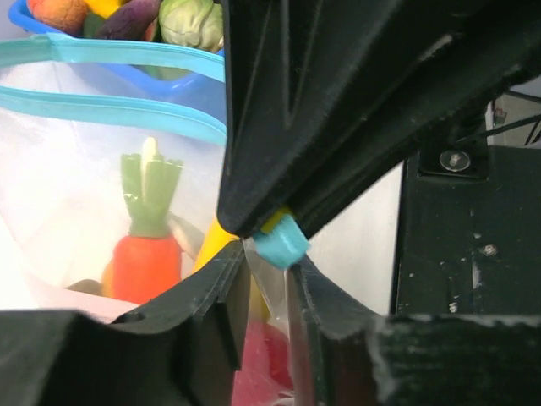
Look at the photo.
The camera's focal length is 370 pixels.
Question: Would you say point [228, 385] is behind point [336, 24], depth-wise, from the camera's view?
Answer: yes

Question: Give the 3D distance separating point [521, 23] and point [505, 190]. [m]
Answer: 0.338 m

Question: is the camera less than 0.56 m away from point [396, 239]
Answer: yes

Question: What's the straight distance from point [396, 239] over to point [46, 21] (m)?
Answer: 0.516 m

